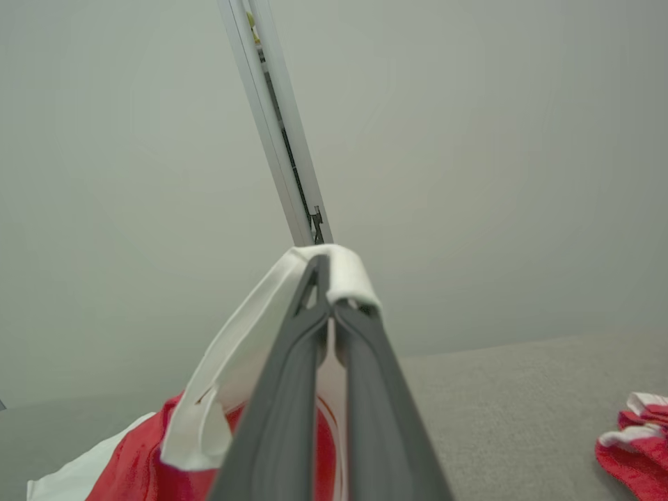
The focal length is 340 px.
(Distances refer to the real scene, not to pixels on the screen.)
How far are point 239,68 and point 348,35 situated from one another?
7.21 inches

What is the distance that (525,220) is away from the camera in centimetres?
59.2

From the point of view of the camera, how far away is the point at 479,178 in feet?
1.91

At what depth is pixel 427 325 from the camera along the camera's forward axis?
69.3cm

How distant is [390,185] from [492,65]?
24.2 centimetres

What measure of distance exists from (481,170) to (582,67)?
0.680ft

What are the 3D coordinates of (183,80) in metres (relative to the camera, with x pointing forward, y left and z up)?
(0.573, 0.256, 0.290)

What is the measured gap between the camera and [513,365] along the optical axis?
0.34 metres

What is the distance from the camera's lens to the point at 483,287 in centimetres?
64.6

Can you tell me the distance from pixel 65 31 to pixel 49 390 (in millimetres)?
865

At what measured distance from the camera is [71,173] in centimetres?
64.9

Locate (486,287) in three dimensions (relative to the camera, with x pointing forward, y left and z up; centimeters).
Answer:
(64.5, -28.7, -6.9)

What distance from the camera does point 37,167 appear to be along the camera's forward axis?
0.65 meters

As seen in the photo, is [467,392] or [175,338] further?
[175,338]

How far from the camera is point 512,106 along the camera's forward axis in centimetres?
53.5

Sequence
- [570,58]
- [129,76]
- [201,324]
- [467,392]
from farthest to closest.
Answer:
[201,324]
[129,76]
[570,58]
[467,392]

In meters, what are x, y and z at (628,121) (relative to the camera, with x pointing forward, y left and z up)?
(0.516, -0.463, 0.203)

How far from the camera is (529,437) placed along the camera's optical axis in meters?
0.26

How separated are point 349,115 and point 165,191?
1.217 ft

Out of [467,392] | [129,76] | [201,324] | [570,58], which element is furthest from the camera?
[201,324]

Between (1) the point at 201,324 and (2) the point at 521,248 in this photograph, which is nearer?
(2) the point at 521,248

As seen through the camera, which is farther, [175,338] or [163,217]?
[175,338]

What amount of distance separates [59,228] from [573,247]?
1.00m
